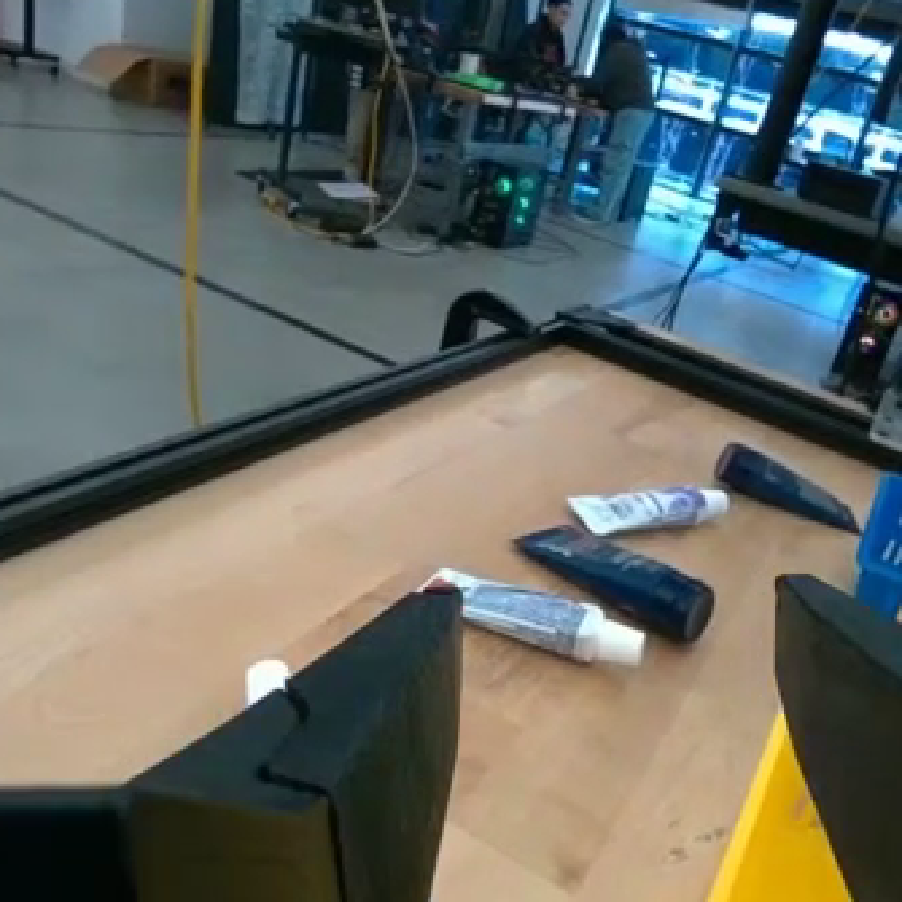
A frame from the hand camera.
(1) For the TCP to reach the yellow slotted plastic basket located at <774, 884>, what translation is needed in the TCP frame?
Solution: 2.8 inches to the right; 7.1 inches down; 5.1 inches forward.
(2) Tell me whether the jaws would still fall short of the small white tube located at <666, 507> once pushed 10 inches along their axis. Answer yes or no.
Solution: Yes.
(3) Left of the end effector or right of it, where's the small white tube located at <666, 507>?
Solution: Right.
